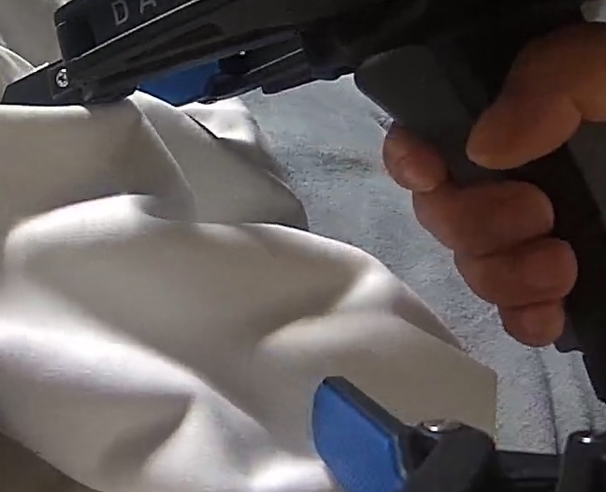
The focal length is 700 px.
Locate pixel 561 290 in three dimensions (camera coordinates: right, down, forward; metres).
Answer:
(0.067, 0.012, 0.171)

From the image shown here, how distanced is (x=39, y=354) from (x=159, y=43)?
7.5cm

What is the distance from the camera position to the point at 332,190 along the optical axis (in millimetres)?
421

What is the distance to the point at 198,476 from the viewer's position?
132 mm

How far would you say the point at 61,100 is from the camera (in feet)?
0.537

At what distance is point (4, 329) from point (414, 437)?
3.28 inches

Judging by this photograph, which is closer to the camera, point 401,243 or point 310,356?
point 310,356

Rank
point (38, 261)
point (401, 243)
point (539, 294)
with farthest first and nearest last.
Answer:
point (401, 243) → point (539, 294) → point (38, 261)

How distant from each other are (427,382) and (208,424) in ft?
0.189

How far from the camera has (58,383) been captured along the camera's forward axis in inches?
5.15

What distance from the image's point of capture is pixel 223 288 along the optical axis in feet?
0.505

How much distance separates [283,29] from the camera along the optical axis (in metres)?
0.153

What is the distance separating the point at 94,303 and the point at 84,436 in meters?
0.029

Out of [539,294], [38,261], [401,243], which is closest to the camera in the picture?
[38,261]

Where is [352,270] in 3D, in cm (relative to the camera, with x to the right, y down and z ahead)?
(1.2, 0.6, 16.6)

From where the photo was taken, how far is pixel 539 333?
0.179 meters

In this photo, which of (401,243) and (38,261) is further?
(401,243)

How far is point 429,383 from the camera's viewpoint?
0.547 ft

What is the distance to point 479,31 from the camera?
15.1 centimetres

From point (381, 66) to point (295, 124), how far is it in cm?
30.6

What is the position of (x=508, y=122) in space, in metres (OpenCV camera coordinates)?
(0.046, -0.026, 0.148)

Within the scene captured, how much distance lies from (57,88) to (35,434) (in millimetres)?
86
